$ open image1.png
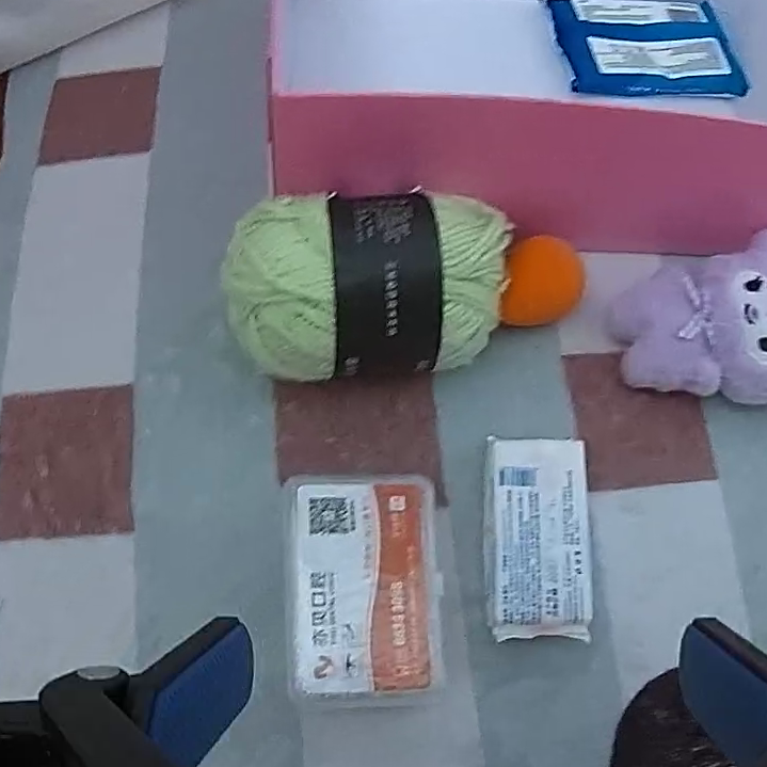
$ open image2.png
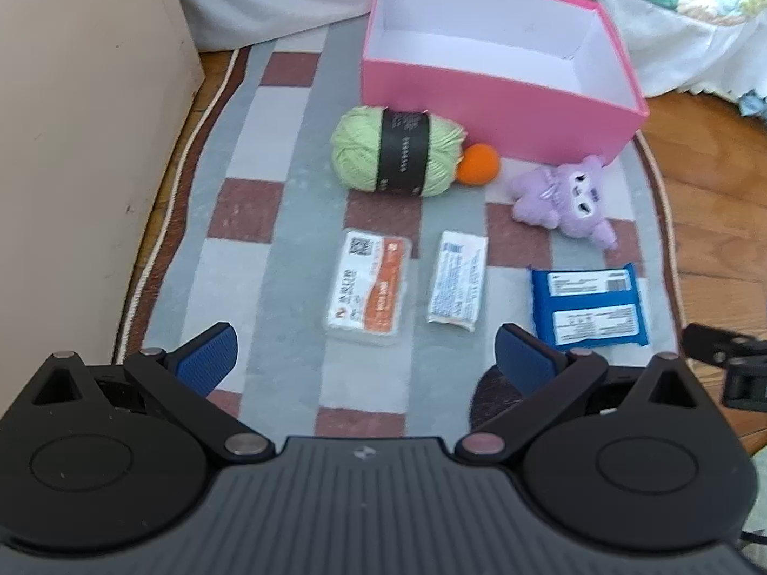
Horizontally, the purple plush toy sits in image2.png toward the right.
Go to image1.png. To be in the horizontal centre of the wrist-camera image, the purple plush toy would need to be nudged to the left.
